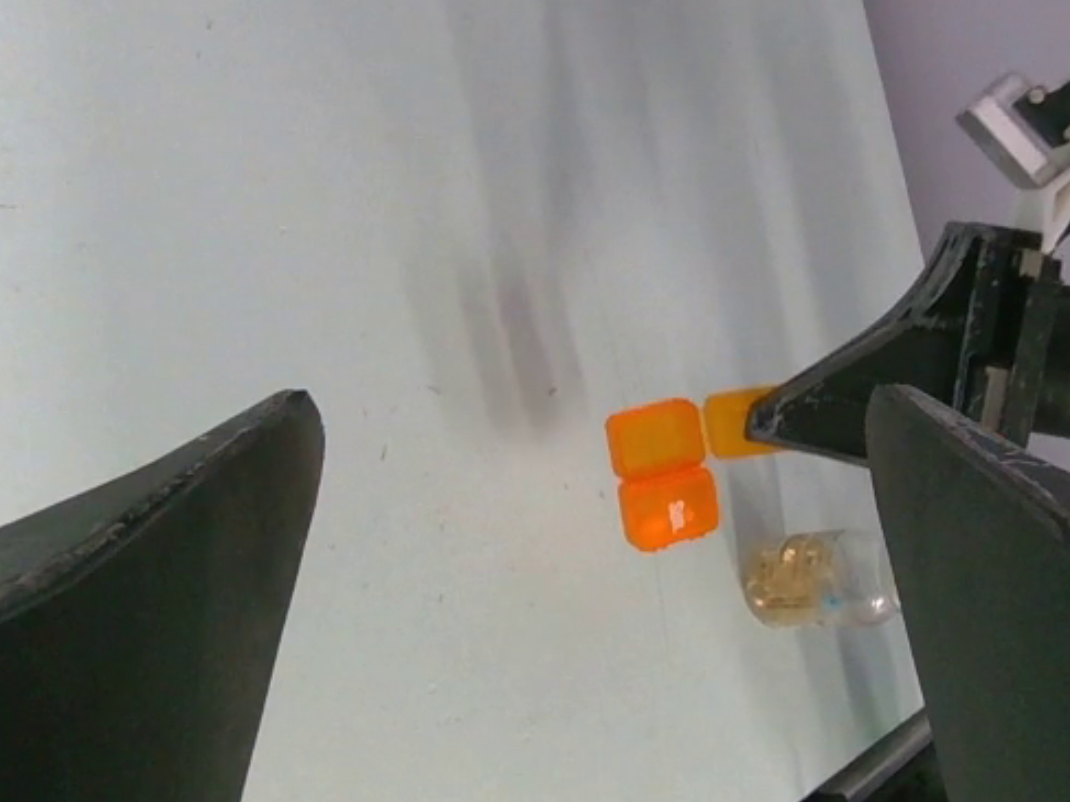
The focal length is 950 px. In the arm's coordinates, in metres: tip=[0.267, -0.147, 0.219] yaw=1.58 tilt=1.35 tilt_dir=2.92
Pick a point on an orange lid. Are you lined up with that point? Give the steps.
Orange lid: at (669, 502)
Going straight down, the gripper lands at: (90, 540)
Gap right in the picture ≈ 0.195 m
Gap up in the picture ≈ 0.028 m
Picture right, in the arm's axes = (cos(yaw), sin(yaw)) = (cos(1.58), sin(1.58)) = (-0.009, 1.000)
Picture up, in the arm's axes = (-sin(yaw), cos(yaw)) = (-1.000, -0.009)
Move = gap right × picture right + gap up × picture up = 0.195 × (-0.009, 1.000) + 0.028 × (-1.000, -0.009) = (-0.030, 0.195) m
Goal = tip + move = (0.267, -0.147) + (-0.030, 0.195) = (0.237, 0.048) m
Distance to move = √((-0.030)² + 0.195²) = 0.197 m
Lined up (within 0.02 m)? 0.197 ≥ 0.02, so no
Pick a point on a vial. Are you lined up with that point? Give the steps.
Vial: at (818, 576)
Going straight down, the gripper lands at: (90, 540)
Gap right in the picture ≈ 0.355 m
Gap up in the picture ≈ 0.012 m (measured in the arm's xy plane; from this camera angle, the point appears below the landing spot)
Picture right, in the arm's axes = (cos(yaw), sin(yaw)) = (cos(1.58), sin(1.58)) = (-0.009, 1.000)
Picture up, in the arm's axes = (-sin(yaw), cos(yaw)) = (-1.000, -0.009)
Move = gap right × picture right + gap up × picture up = 0.355 × (-0.009, 1.000) + 0.012 × (-1.000, -0.009) = (-0.015, 0.355) m
Goal = tip + move = (0.267, -0.147) + (-0.015, 0.355) = (0.252, 0.208) m
Distance to move = √((-0.015)² + 0.355²) = 0.355 m
Lined up (within 0.02 m)? 0.355 ≥ 0.02, so no
